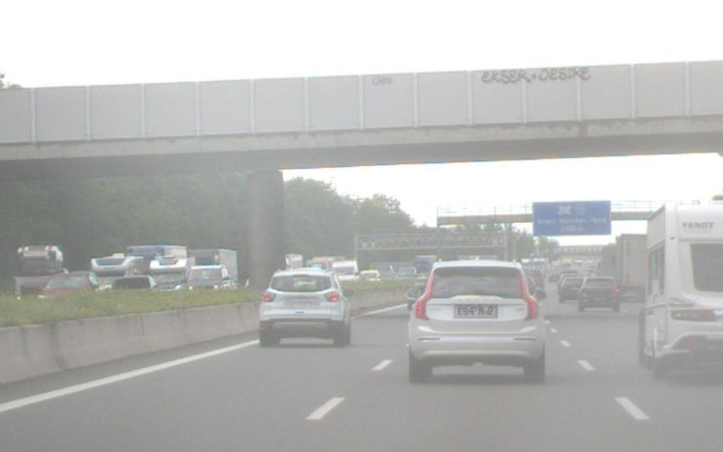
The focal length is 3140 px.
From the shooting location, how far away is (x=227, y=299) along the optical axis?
74.4 m

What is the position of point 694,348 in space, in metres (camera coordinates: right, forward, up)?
(4.53, 42.59, -1.66)

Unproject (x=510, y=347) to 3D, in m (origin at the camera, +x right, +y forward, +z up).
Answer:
(2.02, 42.53, -1.63)

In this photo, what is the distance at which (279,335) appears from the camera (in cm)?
7000

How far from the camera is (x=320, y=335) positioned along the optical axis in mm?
65543

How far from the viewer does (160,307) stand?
6031cm

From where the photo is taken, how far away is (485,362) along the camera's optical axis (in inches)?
1679

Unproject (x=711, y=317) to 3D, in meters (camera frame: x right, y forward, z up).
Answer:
(4.73, 42.32, -1.23)

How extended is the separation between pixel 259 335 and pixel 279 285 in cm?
183

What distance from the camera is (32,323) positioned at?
1750 inches

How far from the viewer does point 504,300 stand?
139 feet

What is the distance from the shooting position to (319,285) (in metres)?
65.6

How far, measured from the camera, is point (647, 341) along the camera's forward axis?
42391 mm
